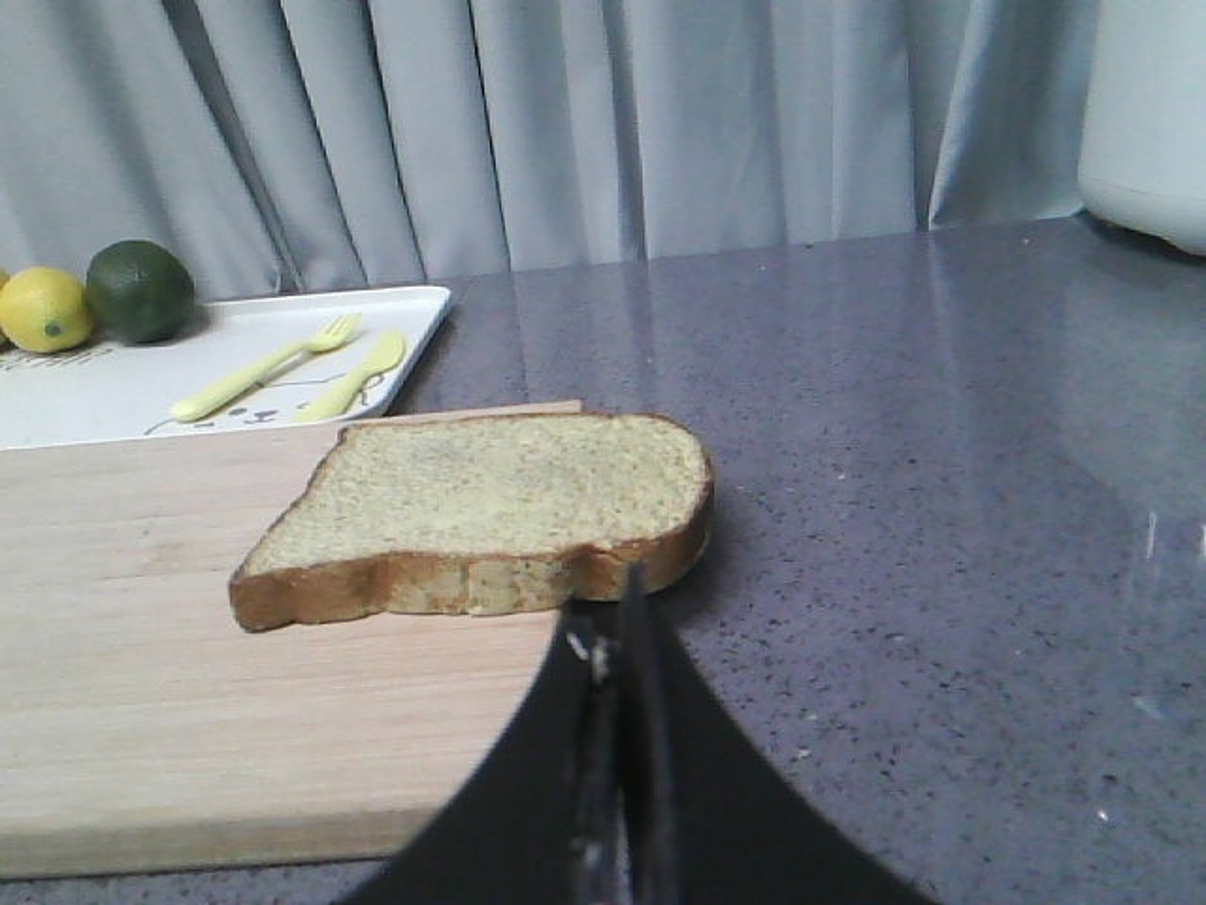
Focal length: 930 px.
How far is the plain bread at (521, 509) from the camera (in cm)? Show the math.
True size ≈ 14.3 cm
Edges: (269, 527), (711, 496)
Size in the image = √((711 − 269)² + (527 − 496)²) = 443 px
Distance = focal length × true size ÷ size in the image = 930 × 14.3 ÷ 443 = 30.0 cm
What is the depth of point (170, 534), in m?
0.345
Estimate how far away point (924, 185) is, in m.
0.747
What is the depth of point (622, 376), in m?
0.509
